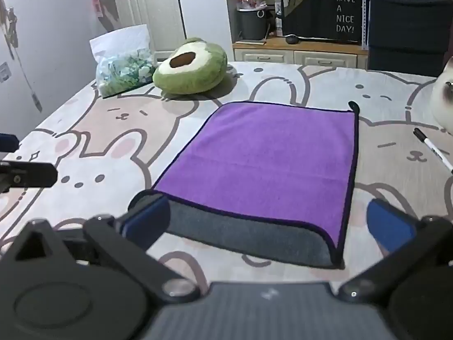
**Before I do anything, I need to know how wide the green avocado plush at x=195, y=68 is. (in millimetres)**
about 167 millimetres

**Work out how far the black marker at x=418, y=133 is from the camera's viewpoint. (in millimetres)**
about 520 millimetres

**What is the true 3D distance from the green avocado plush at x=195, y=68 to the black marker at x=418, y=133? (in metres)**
about 0.481 metres

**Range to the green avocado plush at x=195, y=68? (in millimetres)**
about 653 millimetres

